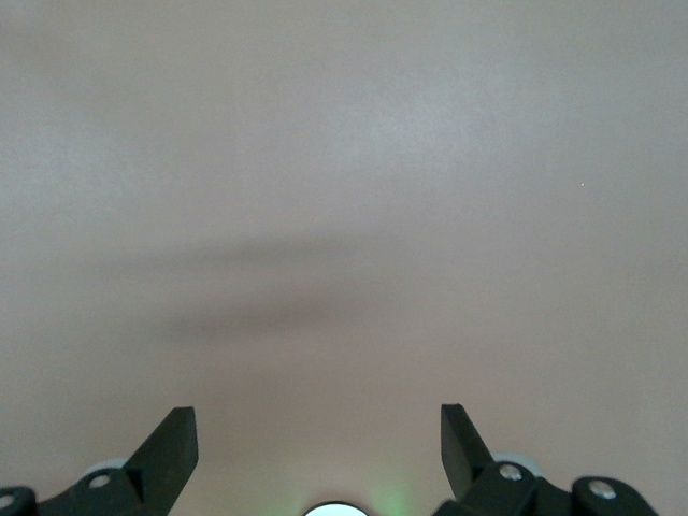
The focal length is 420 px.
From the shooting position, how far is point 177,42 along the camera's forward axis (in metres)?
0.578

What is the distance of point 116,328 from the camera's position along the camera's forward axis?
671 mm

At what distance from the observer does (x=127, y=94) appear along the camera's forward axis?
1.950 feet

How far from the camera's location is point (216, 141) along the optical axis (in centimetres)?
60.5

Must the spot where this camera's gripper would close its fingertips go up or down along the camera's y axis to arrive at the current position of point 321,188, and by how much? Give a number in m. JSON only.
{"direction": "up", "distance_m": 0.165}

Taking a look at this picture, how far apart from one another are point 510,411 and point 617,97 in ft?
1.649

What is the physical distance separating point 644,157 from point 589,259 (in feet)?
0.535

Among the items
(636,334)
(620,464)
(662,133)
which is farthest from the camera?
(620,464)

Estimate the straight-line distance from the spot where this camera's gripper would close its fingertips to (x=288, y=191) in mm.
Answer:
489

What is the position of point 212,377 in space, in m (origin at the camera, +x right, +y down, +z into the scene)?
(-0.222, 0.195, 0.685)

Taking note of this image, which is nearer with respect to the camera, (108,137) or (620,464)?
(108,137)

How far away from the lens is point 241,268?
2.116 ft

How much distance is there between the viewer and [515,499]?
0.095 meters

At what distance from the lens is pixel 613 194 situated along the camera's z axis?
1.989 feet

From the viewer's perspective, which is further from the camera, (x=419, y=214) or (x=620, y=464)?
(x=620, y=464)

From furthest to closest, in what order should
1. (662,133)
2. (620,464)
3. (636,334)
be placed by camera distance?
(620,464) > (636,334) > (662,133)

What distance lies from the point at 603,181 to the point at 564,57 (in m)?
0.184

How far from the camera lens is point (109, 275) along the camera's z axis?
65.2cm

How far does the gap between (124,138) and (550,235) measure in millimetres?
650

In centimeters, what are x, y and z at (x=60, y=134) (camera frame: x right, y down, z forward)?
(-42.2, -18.4, 60.8)

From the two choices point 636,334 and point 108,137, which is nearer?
point 108,137

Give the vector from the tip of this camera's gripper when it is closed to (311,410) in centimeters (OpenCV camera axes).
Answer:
(-4.8, 19.1, 52.8)

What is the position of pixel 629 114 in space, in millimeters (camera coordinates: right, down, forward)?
(400, -206, 583)

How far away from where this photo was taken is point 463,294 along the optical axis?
644 mm

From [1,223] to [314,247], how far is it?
487 mm

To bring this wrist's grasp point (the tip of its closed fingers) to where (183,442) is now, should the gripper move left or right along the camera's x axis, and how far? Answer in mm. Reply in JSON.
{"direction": "left", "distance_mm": 44}

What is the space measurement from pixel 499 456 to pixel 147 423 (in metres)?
0.601
